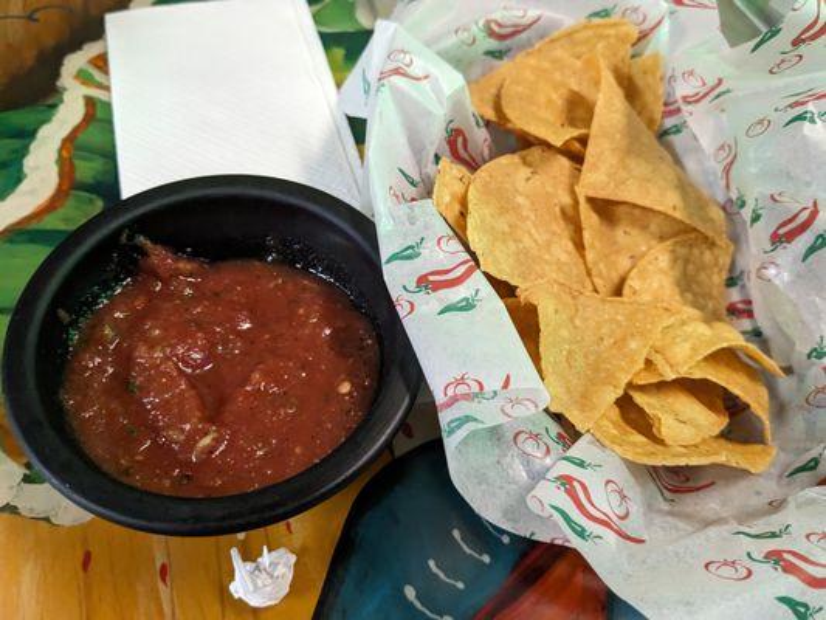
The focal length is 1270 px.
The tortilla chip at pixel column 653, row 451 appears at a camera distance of forty-five centimetres.
